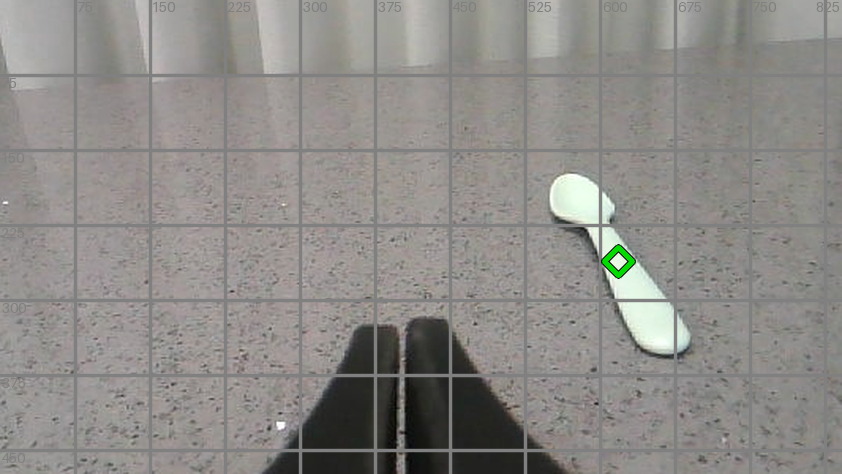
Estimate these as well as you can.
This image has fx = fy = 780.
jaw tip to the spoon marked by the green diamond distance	26.7 centimeters
